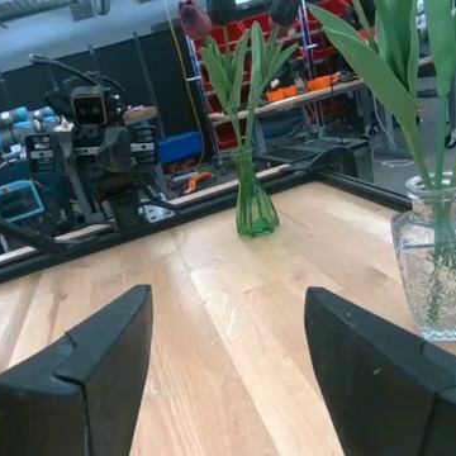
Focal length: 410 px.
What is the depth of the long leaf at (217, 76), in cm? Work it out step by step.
True size ≈ 7.9 cm
Edge pixels: (205, 48), (230, 105)
Apparent size = √((230 − 205)² + (105 − 48)²) = 62 px
Depth = focal length × true size / apparent size = 410 × 7.9 / 62 = 52.2 cm
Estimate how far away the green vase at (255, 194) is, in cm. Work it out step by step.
True size ≈ 10.3 cm
Edge pixels: (253, 167), (258, 235)
Apparent size = √((258 − 253)² + (235 − 167)²) = 68 px
Depth = focal length × true size / apparent size = 410 × 10.3 / 68 = 62.1 cm
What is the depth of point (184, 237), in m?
0.705
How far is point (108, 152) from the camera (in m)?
0.532
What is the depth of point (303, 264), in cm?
50.0
